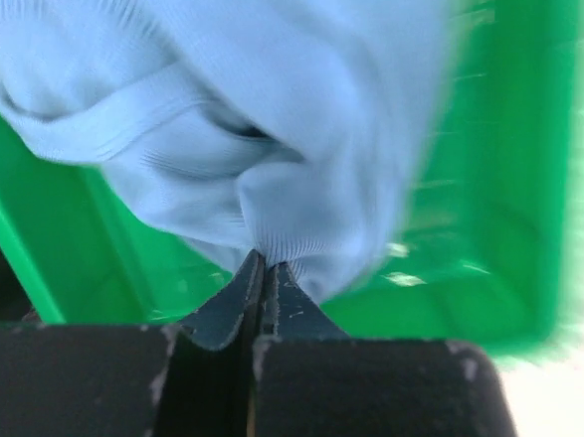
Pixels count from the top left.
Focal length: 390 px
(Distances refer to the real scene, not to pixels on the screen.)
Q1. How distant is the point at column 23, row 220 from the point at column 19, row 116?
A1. Roughly 4.8 cm

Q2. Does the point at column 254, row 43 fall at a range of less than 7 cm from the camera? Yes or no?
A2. No

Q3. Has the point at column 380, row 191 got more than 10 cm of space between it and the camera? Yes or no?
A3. Yes

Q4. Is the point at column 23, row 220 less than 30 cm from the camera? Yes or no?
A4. Yes

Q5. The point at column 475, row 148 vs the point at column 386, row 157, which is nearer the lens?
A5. The point at column 386, row 157

